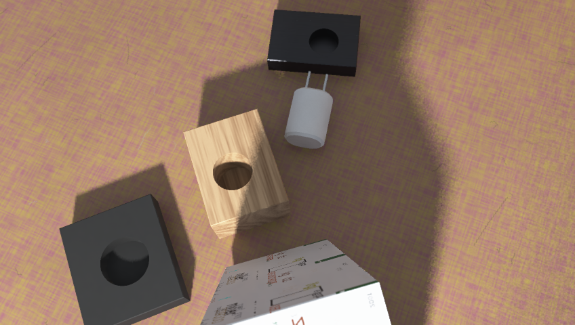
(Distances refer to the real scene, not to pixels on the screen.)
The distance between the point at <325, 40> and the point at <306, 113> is 7.3 centimetres.
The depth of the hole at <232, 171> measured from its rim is 2.9 centimetres.
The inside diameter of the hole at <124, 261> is 3.2 centimetres.
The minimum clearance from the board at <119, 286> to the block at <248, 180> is 3.1 centimetres.
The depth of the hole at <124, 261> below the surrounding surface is 1.3 centimetres.
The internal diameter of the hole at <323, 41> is 2.2 centimetres.
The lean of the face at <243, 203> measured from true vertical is 90 degrees.
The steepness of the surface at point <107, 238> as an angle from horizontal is 0 degrees.
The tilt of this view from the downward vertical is 20 degrees.
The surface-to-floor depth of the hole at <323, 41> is 1.0 centimetres.
